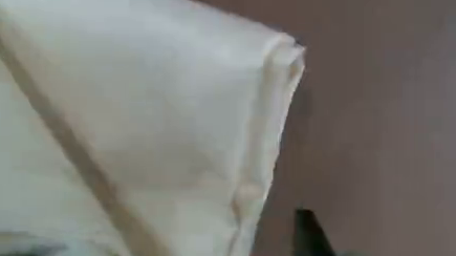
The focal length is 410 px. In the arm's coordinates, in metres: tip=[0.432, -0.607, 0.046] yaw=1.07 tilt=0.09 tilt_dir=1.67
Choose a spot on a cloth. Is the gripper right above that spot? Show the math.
Cloth: at (81, 116)
Spot straight below the gripper: (193, 220)
Gap right in the picture ≈ -0.040 m
Gap up in the picture ≈ 0.041 m
Picture right, in the arm's axes = (cos(yaw), sin(yaw)) = (cos(1.07), sin(1.07)) = (0.480, 0.877)
Picture up, in the arm's axes = (-sin(yaw), cos(yaw)) = (-0.877, 0.480)
Move = gap right · picture right + gap up · picture up = -0.040 · (0.480, 0.877) + 0.041 · (-0.877, 0.480) = (-0.055, -0.015) m
New position = tip + move = (0.432, -0.607) + (-0.055, -0.015) = (0.377, -0.622) m
Distance to move = √((-0.055)² + (-0.015)²) = 0.057 m
Lined up (within 0.02 m)? 0.057 ≥ 0.02, so no
